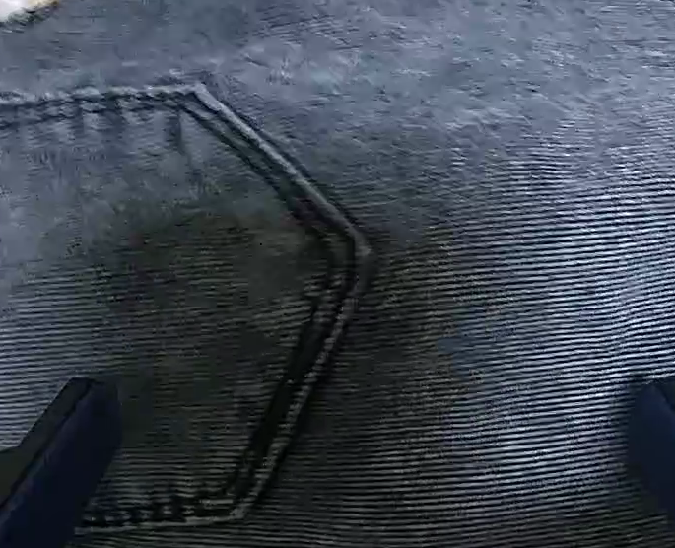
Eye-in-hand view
Measured point to point, the point at column 118, row 174 and the faded blue-grey denim pants at column 471, row 145 are 7.7 cm apart.
The point at column 111, row 482 has a depth from the camera of 11.3 cm.
The camera depth at the point at column 118, row 174 is 12.7 cm.
Of the two, the point at column 46, row 512 and the point at column 156, row 352, the one nearest the camera is the point at column 46, row 512.
The actual distance between the point at column 566, row 322 and the point at column 46, row 512 is close to 9.6 cm.
From the look of it, the faded blue-grey denim pants at column 471, row 145 are 11.8 cm from the camera.
